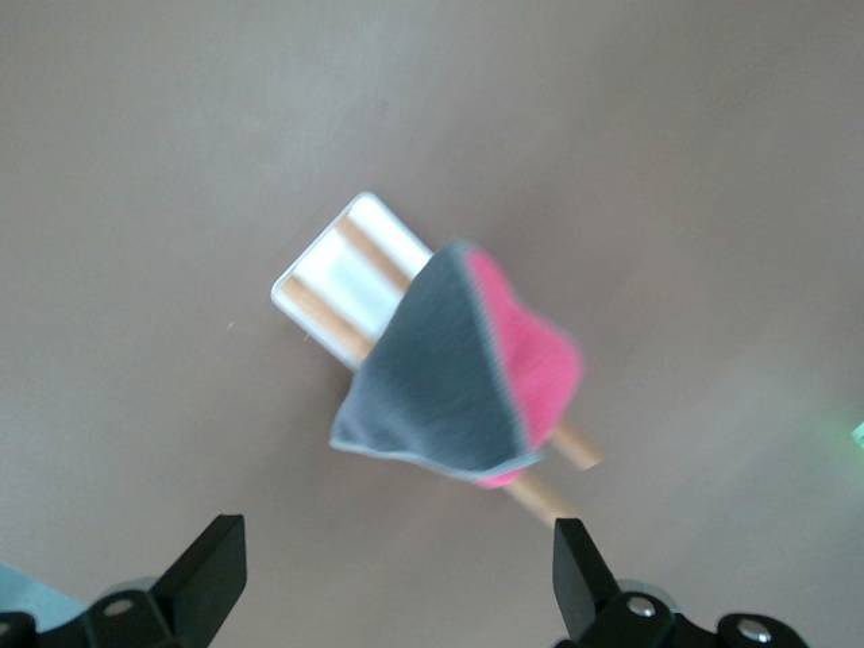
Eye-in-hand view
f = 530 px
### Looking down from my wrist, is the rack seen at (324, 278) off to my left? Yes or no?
yes

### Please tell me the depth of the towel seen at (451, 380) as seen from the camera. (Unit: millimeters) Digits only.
300

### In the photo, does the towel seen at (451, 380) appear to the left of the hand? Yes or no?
no

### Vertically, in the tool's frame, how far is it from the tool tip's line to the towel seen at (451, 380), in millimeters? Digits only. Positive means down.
-22

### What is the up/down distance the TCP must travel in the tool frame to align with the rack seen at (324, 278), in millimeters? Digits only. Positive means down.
-80

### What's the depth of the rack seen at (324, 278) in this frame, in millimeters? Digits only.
392

